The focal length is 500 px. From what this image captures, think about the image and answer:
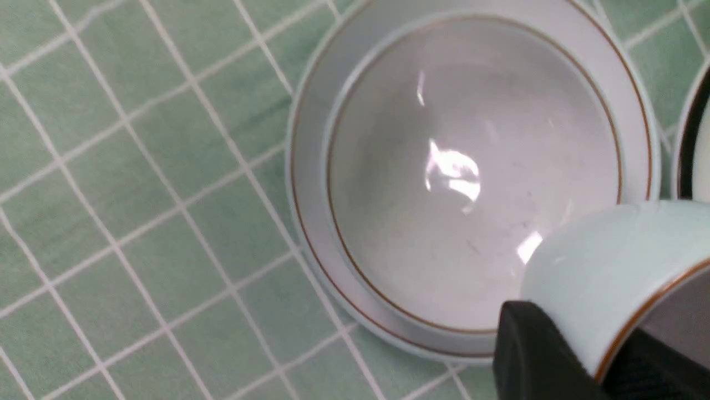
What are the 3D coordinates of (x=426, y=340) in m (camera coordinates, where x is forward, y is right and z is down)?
(0.247, 0.030, 0.065)

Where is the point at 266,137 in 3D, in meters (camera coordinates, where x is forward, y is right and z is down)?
(0.255, -0.050, -0.036)

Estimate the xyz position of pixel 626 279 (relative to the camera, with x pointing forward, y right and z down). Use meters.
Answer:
(0.101, 0.052, 0.014)

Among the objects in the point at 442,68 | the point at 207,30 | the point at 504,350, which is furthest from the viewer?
the point at 207,30

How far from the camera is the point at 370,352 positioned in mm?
265

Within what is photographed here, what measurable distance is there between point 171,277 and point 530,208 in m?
0.19

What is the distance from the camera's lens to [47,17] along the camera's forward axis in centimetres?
24.6

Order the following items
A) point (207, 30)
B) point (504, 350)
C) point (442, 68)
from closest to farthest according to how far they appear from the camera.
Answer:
point (504, 350)
point (442, 68)
point (207, 30)

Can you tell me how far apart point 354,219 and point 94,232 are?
13.4 cm

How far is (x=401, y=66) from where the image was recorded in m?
0.22

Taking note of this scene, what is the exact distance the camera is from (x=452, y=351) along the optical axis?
9.72 inches

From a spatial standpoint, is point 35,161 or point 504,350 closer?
point 504,350

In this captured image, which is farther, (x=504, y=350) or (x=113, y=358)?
(x=113, y=358)

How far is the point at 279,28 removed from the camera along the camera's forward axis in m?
0.25

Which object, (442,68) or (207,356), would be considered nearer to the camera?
(442,68)

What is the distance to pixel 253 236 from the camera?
0.26m

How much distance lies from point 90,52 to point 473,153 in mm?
196

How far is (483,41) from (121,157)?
18.2cm

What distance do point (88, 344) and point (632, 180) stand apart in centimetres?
28.3

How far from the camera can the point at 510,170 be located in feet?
0.83

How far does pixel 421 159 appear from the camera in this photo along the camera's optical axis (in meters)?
0.25

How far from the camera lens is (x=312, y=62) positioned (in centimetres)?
23.4

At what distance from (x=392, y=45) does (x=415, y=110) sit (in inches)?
1.74
